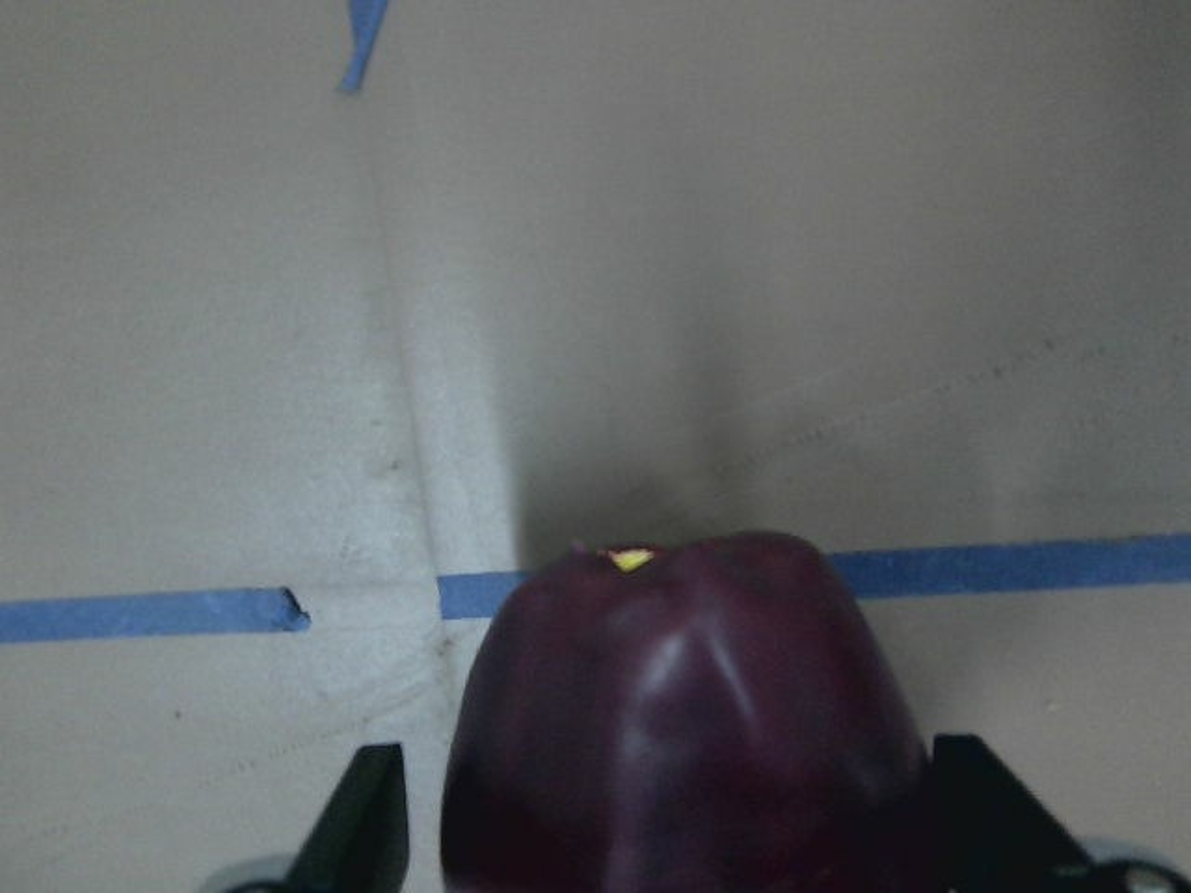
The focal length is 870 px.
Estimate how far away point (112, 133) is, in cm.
16.4
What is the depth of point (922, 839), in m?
0.137
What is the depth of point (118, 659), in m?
0.193
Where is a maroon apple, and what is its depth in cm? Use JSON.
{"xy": [683, 717], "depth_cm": 13.1}
